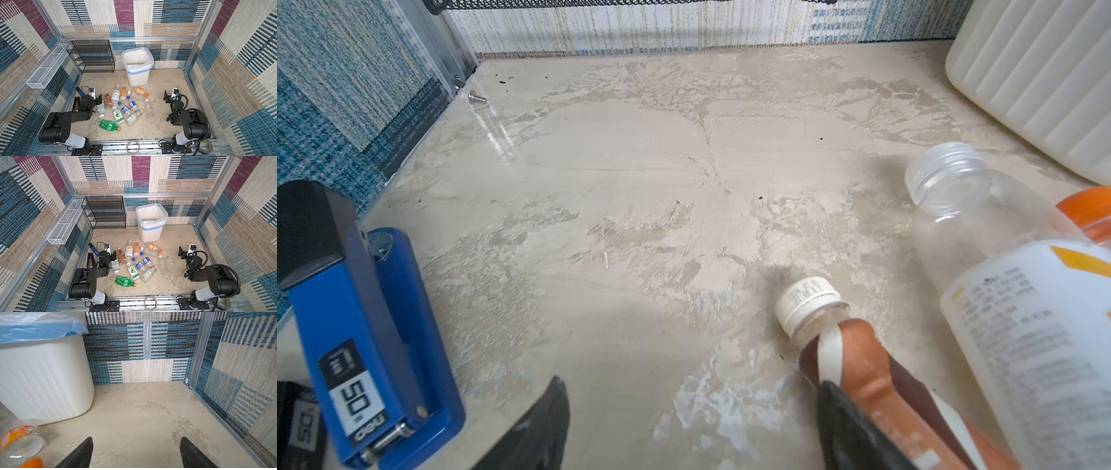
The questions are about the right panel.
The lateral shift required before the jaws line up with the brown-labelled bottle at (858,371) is 6.9 cm right.
